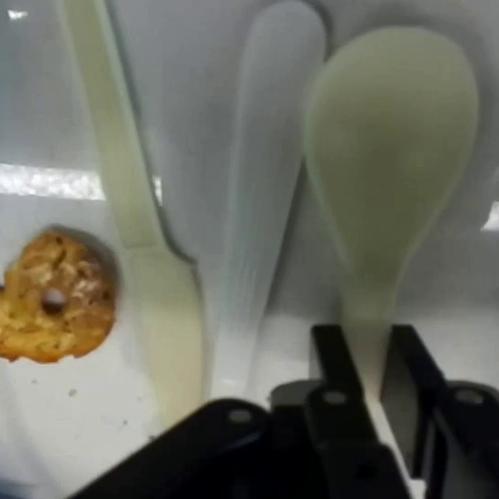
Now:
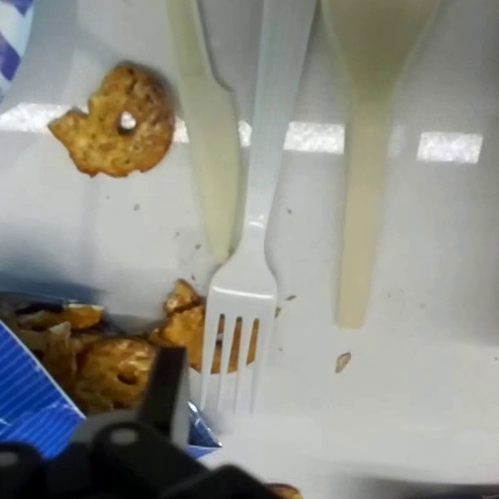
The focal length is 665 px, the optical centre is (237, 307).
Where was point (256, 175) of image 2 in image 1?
[224, 356]
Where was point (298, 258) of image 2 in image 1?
hidden
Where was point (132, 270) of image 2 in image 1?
[69, 463]
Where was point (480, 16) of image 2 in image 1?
out of view
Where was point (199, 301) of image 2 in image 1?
hidden
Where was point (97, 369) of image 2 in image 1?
out of view
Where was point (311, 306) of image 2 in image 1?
out of view
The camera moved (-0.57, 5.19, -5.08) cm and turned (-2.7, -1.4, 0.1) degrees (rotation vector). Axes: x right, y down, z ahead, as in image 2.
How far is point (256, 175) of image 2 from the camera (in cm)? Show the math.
Match in image 1: (224, 356)
Lens distortion: small
Corrected for the turn = (224, 356) rotated by (2.7, 1.4, -0.1) degrees = (240, 325)
Parallax in y = 325 - 175 = 150 px
Pixels from centre = 325 - 307 = 18 px
Depth = (focal length · move down - pixels from centre · move ahead) / parallax = (665 · 5.19 - 18 · (-5.08)) / 150 = (3451.35 - (-91.44)) / 150 = 3542.79 / 150 = 23.6 cm
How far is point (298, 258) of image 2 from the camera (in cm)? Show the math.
Match in image 1: hidden, so can't triangulate
Depth ≈ 25.0 cm
